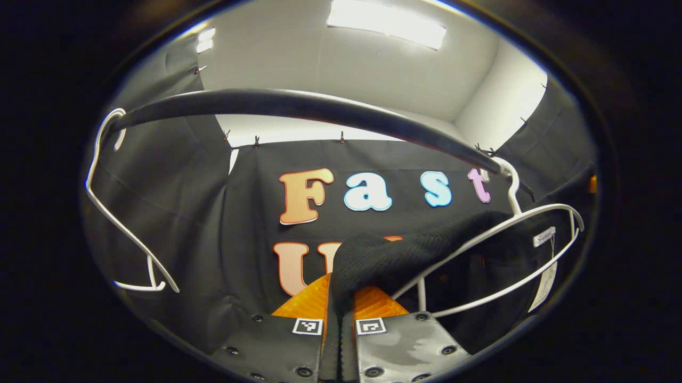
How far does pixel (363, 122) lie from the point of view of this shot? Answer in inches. 3.0 inches
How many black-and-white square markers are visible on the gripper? Two markers
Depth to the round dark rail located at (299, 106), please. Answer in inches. 2.6 inches
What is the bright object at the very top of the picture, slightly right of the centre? It is a rectangular ceiling light.
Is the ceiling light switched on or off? Switched on
